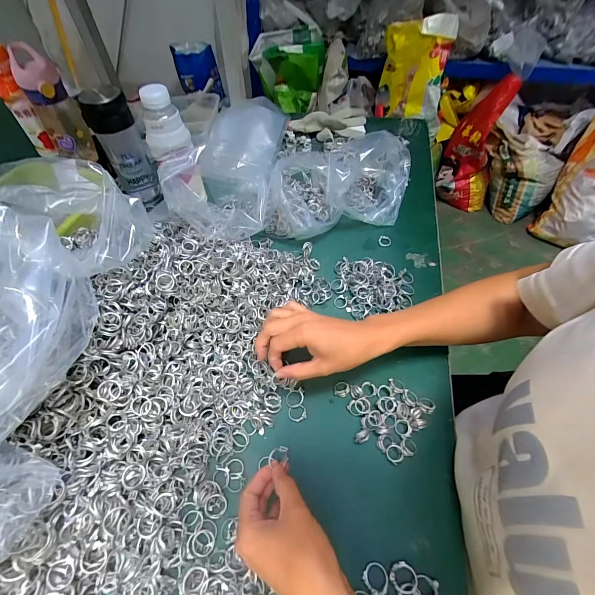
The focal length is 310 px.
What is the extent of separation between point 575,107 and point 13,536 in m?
2.410

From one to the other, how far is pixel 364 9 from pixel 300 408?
1850mm

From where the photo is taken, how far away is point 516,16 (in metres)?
1.400

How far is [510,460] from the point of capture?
0.214 metres

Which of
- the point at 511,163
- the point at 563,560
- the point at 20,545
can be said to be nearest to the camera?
the point at 563,560

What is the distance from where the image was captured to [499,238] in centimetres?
160.6

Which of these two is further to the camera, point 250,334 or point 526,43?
point 526,43

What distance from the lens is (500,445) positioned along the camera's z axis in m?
0.229

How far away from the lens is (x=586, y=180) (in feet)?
4.565

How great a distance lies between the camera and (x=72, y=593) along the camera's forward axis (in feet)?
0.825

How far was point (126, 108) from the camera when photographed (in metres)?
0.484

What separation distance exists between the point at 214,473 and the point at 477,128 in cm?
167.7

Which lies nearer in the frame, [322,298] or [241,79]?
[322,298]

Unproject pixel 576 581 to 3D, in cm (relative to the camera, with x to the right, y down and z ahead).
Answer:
(13.8, 14.2, 15.7)

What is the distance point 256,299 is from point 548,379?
0.997ft

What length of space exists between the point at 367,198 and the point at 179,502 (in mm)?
535

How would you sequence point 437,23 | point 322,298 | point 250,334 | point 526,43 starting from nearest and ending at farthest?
point 250,334 → point 322,298 → point 437,23 → point 526,43

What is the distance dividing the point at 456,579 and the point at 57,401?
397 mm

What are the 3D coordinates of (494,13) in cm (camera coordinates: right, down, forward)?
(82.6, -119.7, 137.3)

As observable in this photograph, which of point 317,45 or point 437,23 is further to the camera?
point 317,45

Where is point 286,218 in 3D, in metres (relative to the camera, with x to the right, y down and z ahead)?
(-0.021, -0.131, 0.522)

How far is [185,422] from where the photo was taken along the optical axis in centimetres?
33.9

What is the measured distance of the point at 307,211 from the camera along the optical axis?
52.5 centimetres
